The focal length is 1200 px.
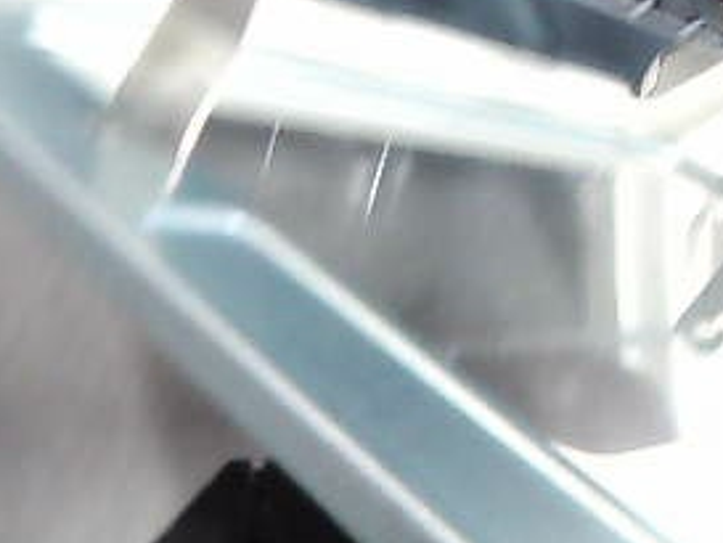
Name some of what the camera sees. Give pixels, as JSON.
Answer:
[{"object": "door", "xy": [446, 470]}]

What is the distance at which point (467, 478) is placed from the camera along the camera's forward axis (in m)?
0.128

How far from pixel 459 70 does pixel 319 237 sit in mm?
55

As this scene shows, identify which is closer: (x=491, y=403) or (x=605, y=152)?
(x=491, y=403)

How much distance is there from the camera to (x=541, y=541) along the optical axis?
12.6cm

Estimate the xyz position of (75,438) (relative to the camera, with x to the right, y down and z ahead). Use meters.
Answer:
(-0.054, 0.032, 0.225)

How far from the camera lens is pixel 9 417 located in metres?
0.216

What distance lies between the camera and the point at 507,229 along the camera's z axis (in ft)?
1.217

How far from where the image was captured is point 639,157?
404mm

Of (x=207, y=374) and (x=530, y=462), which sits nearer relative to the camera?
(x=207, y=374)

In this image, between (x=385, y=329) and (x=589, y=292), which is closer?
(x=385, y=329)

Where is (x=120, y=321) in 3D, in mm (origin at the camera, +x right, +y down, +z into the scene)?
(-50, 10, 245)

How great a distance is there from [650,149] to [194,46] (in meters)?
0.277

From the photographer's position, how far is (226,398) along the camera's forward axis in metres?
0.113

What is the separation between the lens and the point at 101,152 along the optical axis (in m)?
0.140

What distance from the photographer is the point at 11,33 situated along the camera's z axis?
164 mm

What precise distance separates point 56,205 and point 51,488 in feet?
0.347
